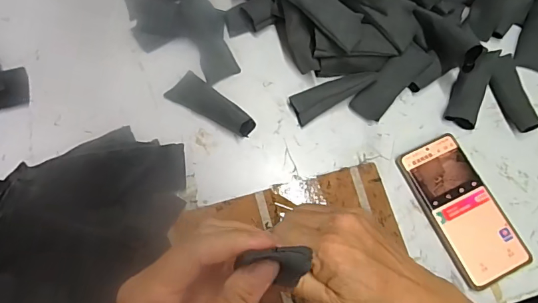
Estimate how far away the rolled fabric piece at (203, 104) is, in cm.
47.9
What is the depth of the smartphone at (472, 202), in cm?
45.5
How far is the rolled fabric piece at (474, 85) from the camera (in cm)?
49.7
